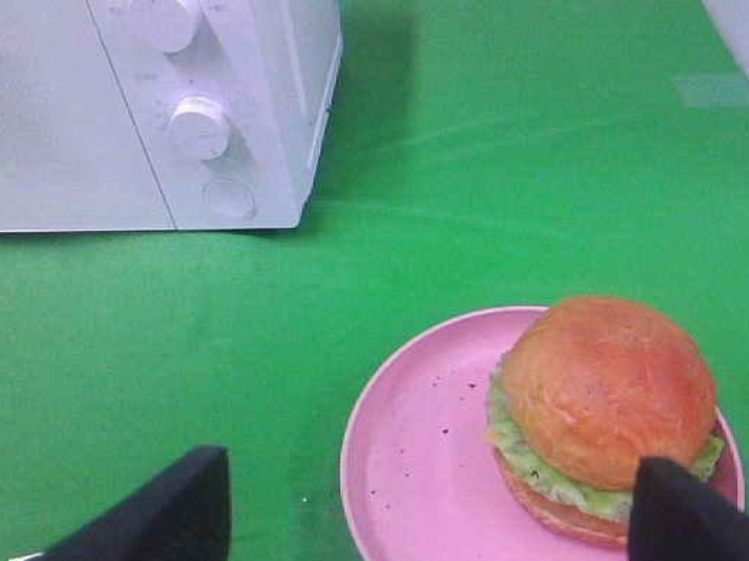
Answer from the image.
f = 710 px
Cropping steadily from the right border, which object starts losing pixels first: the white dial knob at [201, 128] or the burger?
The burger.

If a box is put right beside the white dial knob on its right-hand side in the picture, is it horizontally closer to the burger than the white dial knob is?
Yes.

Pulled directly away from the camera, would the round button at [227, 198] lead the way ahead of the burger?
Yes.

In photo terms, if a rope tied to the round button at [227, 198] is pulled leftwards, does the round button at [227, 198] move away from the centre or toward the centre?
Away from the centre.

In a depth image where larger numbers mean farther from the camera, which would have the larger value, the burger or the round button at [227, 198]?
The round button.

